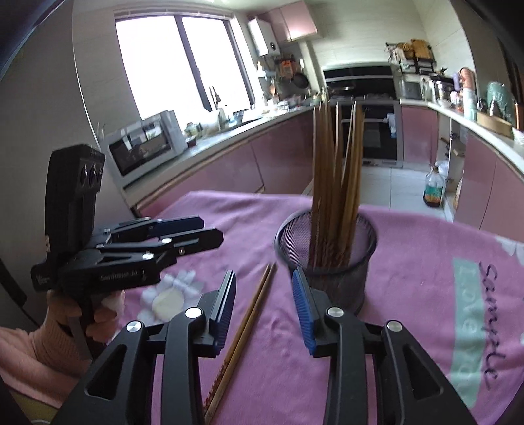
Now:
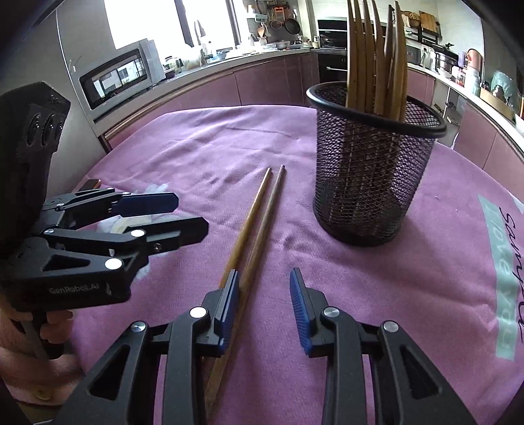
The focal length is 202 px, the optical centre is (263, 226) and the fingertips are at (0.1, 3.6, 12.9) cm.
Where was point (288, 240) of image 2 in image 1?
[274, 322]
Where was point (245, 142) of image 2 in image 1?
[253, 236]
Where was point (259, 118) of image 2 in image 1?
[264, 211]
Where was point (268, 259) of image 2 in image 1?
[260, 334]
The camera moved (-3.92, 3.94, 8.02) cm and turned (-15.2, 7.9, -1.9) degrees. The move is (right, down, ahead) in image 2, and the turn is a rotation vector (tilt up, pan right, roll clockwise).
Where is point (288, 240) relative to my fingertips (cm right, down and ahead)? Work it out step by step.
In image 1: (274, 322)
Lens distortion: small
Without the rotation = (274, 322) rotated by (15.2, -7.9, 1.9) degrees = (244, 262)
Shift in x = 244 - 288 = -44 px
Pixels from centre = 244 - 263 = -19 px
Depth = (focal length * move right - pixels from centre * move ahead) / shift = (202 * (-3.92) - (-19) * 8.02) / (-44) = (-791.84 - (-152.38)) / (-44) = -639.46 / (-44) = 14.5 cm
Right of the camera = (x - centre x) * depth / focal length = (288 - 263) * 14.5 / 202 = 1.8 cm
Down from the camera = (y - centre y) * depth / focal length = (240 - 226) * 14.5 / 202 = 1.0 cm
From the fingertips = (right, down, depth) - fingertips = (1.8, 1.0, 14.5) - (0.1, 3.6, 12.9) = (1.7, -2.6, 1.6) cm
Would closing now pinch that exact spot? no
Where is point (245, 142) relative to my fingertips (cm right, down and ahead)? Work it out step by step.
In image 1: (253, 236)
Lens distortion: too large to triangulate
Depth by eye ~ 25.2 cm
Right of the camera ~ -2.3 cm
Down from the camera ~ -11.3 cm
From the fingertips = (right, down, depth) - fingertips = (-2.3, -11.3, 25.2) - (0.1, 3.6, 12.9) = (-2.4, -14.9, 12.3) cm
Would closing now pinch that exact spot? no
